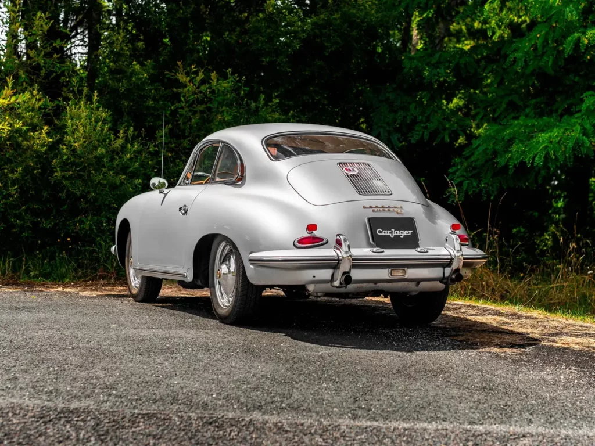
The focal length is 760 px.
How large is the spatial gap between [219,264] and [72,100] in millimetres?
6709

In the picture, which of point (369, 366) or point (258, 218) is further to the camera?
point (258, 218)

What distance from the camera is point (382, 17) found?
14672mm

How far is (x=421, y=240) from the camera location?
19.7 ft

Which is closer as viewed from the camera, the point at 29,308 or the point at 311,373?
the point at 311,373

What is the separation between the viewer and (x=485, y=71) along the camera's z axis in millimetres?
13719

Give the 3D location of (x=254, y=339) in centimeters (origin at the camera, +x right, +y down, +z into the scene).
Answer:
(-32, 86, 564)

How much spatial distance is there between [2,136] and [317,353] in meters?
7.66

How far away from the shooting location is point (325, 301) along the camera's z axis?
876cm

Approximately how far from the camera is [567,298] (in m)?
10.1

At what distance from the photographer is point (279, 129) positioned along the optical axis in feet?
22.5

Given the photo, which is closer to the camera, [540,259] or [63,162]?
[63,162]

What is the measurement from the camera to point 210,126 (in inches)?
499

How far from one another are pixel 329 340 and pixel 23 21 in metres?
9.01

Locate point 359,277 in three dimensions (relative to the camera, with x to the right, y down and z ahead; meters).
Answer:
(0.47, 0.41, 5.68)

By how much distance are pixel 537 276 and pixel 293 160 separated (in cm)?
641

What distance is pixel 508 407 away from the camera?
3889 mm

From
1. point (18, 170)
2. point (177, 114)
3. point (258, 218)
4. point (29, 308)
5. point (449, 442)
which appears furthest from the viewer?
point (177, 114)

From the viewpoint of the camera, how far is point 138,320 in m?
6.59

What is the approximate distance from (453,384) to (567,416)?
0.73 metres

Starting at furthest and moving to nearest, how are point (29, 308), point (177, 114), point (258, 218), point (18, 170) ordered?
point (177, 114) > point (18, 170) > point (29, 308) > point (258, 218)

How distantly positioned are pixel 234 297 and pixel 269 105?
744cm

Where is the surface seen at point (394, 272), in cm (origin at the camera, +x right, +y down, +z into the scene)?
(74, 38, 579)
